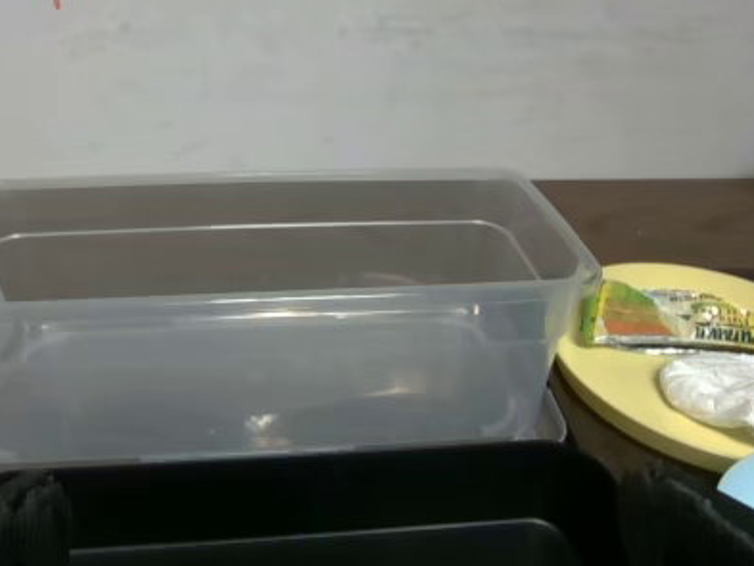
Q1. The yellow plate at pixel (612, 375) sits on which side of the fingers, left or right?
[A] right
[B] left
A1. A

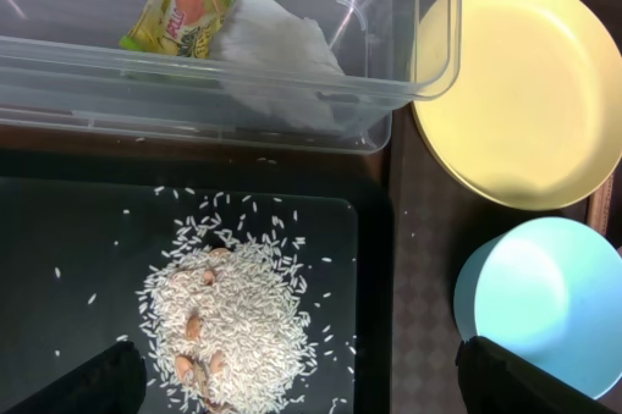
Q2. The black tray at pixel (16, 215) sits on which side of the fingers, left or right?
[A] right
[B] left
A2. B

